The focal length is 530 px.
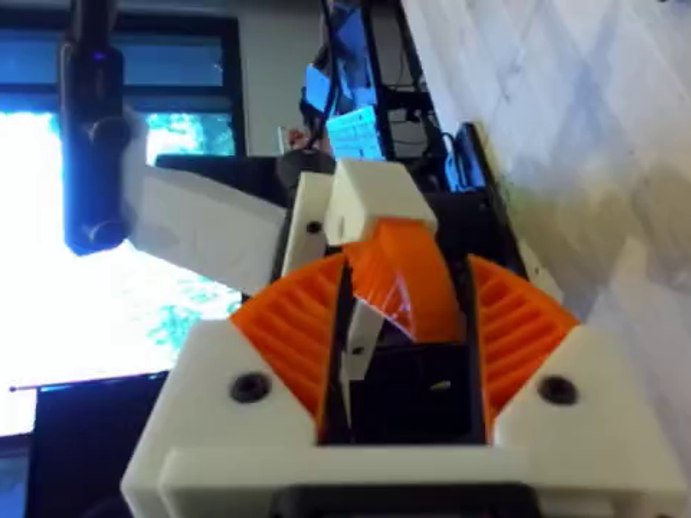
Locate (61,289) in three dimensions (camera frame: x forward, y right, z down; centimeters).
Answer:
(192.3, -97.8, 10.6)

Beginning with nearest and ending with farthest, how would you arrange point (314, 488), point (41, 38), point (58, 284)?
point (314, 488), point (58, 284), point (41, 38)

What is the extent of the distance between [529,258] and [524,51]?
162 mm

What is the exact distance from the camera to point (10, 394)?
65.57 inches

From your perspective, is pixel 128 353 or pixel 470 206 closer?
pixel 470 206

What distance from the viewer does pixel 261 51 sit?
2469mm

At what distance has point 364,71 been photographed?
31.11 inches

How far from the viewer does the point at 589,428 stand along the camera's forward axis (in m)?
0.10

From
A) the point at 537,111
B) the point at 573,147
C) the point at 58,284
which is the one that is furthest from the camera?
the point at 58,284

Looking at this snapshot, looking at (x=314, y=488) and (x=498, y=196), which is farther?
(x=498, y=196)

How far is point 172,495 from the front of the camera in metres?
0.10

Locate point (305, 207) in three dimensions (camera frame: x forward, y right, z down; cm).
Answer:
(26.7, -1.9, -2.6)

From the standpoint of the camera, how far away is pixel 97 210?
0.30m

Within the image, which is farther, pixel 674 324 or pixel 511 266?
pixel 511 266

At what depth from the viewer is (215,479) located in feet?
0.31

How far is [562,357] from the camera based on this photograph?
0.12m

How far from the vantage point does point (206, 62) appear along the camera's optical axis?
246.7 centimetres

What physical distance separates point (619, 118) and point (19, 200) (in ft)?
7.08

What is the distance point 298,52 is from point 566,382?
102.75 inches

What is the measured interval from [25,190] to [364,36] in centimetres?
172.8

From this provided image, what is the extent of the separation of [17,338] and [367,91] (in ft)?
5.09

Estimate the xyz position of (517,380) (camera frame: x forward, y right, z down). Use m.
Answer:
(0.121, 0.040, 0.029)

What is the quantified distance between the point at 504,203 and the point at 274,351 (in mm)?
358
